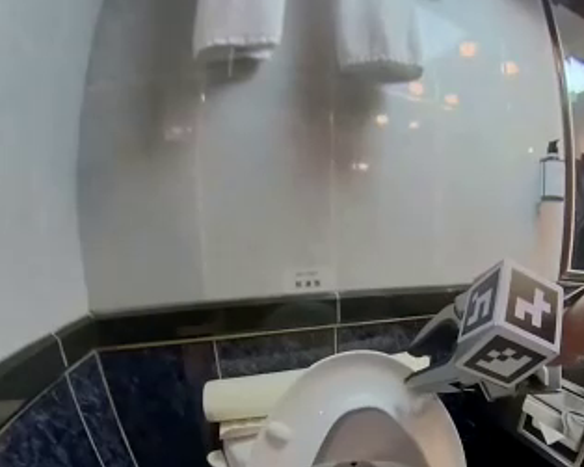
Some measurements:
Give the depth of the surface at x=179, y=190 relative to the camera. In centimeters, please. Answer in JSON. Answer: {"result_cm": 49.4}
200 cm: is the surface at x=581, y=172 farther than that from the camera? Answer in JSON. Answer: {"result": false}
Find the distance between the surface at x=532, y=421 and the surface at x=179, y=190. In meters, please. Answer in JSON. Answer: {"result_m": 0.795}
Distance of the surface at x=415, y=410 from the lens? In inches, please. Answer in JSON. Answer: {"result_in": 12.2}
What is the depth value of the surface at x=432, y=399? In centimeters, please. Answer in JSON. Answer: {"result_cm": 31.1}
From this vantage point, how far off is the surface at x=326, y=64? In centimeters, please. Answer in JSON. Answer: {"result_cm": 53.4}
